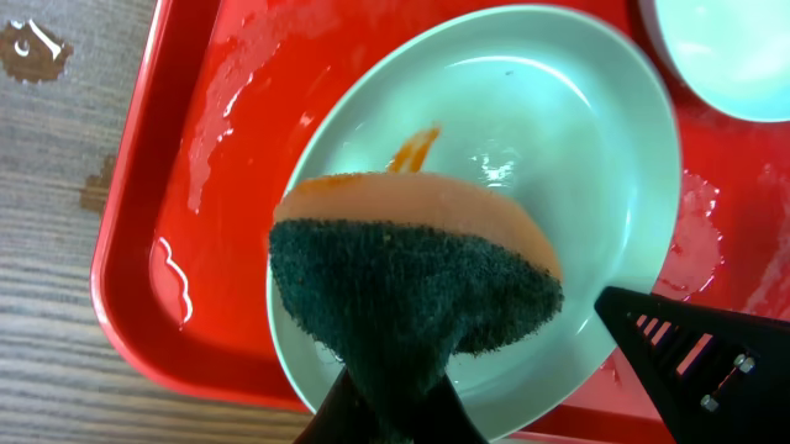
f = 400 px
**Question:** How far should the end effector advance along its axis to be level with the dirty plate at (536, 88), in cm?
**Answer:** 9.9 centimeters

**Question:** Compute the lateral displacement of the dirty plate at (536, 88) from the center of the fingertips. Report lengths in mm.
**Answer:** Right 57 millimeters

